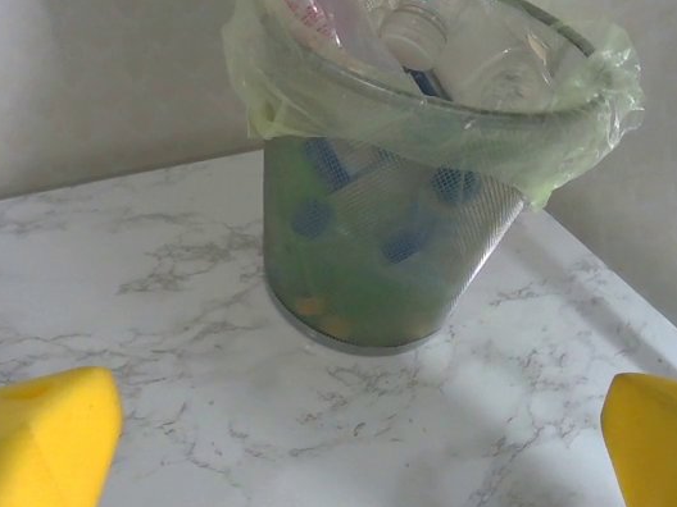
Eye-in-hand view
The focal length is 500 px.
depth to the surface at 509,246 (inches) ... 25.1
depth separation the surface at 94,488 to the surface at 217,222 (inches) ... 19.1
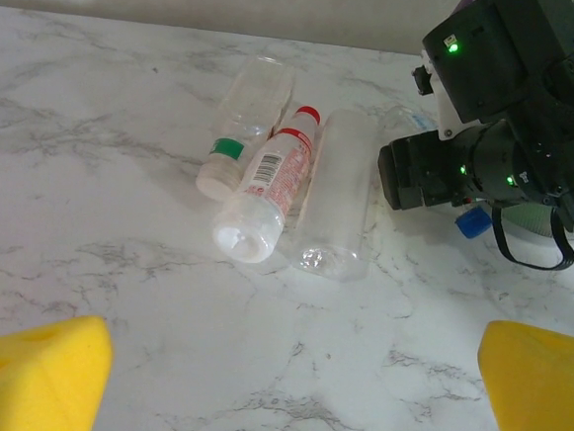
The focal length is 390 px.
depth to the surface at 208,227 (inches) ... 14.3
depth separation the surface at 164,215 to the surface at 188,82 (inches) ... 4.0
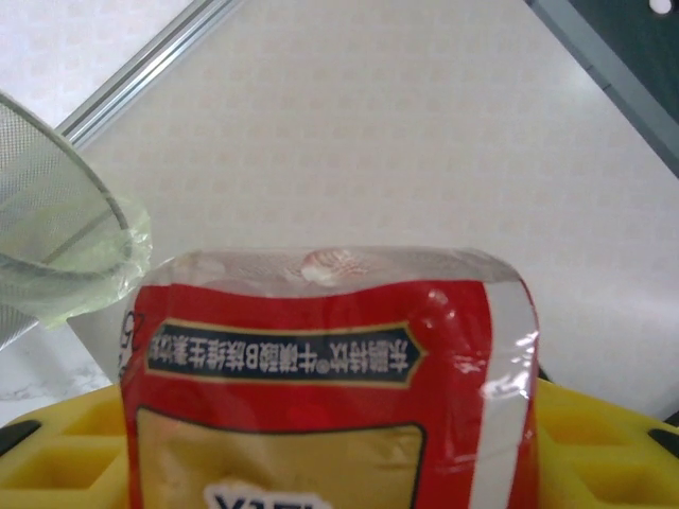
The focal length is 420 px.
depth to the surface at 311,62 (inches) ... 28.2
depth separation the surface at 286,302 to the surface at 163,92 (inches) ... 27.1
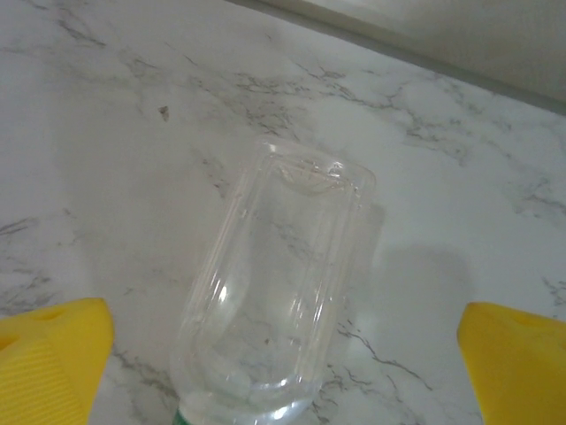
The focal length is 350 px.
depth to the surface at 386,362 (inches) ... 7.4
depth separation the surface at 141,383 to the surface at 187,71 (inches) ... 1.8
